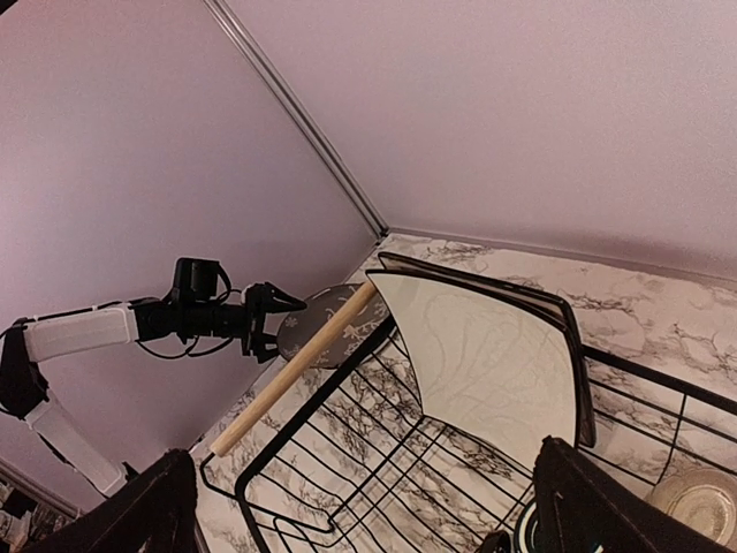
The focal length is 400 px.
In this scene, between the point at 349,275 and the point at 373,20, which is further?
the point at 349,275

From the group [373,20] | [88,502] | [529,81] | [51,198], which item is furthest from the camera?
[88,502]

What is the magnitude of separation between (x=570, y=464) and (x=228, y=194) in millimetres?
790

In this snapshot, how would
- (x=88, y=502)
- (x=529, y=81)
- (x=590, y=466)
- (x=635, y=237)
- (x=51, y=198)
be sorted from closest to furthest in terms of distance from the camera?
(x=590, y=466) < (x=529, y=81) < (x=635, y=237) < (x=51, y=198) < (x=88, y=502)

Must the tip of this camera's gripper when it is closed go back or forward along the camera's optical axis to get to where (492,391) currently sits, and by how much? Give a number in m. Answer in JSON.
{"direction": "forward", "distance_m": 0.241}

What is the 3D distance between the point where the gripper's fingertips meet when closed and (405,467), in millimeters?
413

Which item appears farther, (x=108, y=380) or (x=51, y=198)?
(x=108, y=380)

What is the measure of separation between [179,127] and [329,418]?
0.605 m

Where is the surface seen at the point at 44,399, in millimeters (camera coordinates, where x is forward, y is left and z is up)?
(412, 437, -173)

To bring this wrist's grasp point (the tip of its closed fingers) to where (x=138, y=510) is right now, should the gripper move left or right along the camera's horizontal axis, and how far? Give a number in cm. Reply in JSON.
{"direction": "left", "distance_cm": 4.8}

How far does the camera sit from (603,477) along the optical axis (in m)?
0.068

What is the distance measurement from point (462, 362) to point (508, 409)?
0.062 meters

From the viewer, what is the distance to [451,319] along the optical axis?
32.4cm

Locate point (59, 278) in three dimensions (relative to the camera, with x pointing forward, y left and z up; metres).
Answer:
(0.603, 0.566, -0.008)

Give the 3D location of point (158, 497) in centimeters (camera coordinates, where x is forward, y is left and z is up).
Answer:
(7.3, 4.6, -5.1)

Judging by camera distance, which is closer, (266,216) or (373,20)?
(373,20)

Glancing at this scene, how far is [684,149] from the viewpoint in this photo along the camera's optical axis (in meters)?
0.306

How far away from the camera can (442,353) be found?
1.205ft

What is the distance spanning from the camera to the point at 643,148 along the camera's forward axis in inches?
13.72

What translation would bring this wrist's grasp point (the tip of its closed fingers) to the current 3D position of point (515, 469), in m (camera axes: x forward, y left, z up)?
(0.263, -0.161, -0.151)

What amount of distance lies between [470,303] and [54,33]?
84.7 centimetres

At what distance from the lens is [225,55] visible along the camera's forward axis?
2.318 feet

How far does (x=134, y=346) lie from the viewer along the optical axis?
0.703 meters

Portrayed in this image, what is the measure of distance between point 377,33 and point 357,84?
0.128m

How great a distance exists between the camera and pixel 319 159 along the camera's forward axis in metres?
0.871

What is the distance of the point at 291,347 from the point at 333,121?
0.452 meters

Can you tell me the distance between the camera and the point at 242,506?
1.128 ft
